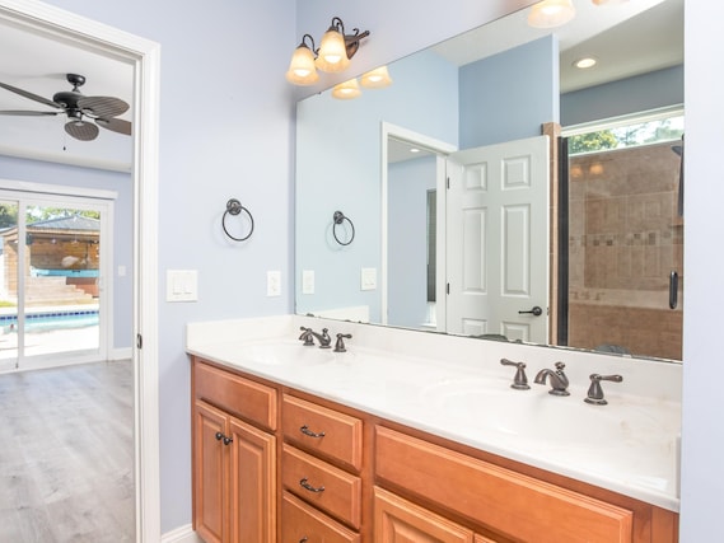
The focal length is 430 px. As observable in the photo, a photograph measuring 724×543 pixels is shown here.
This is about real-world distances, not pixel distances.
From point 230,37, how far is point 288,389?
1546 millimetres

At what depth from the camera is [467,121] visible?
1.54 metres

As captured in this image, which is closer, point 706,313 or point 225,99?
point 706,313

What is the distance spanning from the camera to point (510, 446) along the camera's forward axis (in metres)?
0.80

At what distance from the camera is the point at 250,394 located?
1415mm

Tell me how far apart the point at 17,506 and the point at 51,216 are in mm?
4062

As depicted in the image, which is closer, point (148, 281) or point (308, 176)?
point (148, 281)

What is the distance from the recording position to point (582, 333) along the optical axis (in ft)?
4.11

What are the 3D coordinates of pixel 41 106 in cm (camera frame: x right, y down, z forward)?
(-310, -160, 403)

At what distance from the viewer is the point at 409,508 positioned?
97 cm

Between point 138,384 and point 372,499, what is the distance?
1.08 meters

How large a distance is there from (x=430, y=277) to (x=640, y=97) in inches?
33.7

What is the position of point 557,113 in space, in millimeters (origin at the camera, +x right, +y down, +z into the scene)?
(593, -479, 1329)

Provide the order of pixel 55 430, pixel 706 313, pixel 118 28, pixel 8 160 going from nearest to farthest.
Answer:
pixel 706 313 < pixel 118 28 < pixel 55 430 < pixel 8 160

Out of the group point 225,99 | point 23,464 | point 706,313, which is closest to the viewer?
point 706,313

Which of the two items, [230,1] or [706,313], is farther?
[230,1]

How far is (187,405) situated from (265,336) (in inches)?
17.3

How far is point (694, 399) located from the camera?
61 cm

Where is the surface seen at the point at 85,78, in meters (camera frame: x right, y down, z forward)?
(-2.29, -1.60, 3.46)

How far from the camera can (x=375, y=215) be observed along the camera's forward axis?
1934mm

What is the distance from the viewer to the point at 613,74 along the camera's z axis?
1.23 meters

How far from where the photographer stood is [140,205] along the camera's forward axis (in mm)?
1633

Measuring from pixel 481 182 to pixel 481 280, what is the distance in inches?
13.5
